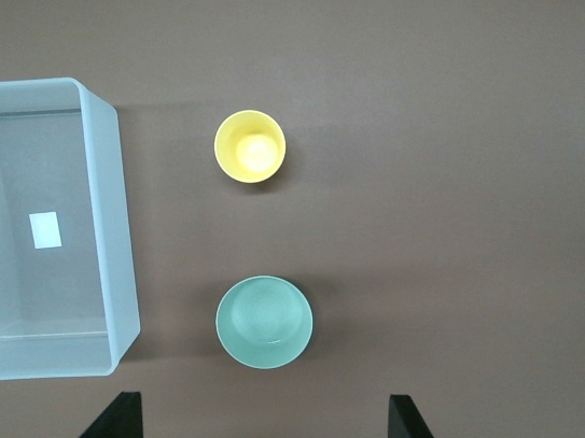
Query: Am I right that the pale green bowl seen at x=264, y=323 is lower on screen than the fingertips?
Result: no
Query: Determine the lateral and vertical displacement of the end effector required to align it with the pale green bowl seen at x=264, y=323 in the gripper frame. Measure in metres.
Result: 0.031 m to the left / 0.080 m down
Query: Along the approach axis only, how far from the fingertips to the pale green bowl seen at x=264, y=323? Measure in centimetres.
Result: 39.4 cm
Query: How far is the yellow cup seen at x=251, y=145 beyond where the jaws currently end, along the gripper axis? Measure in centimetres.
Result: 38.1 cm
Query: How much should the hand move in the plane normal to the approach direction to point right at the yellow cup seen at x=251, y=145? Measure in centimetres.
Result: 4.5 cm to the left / 15.4 cm up
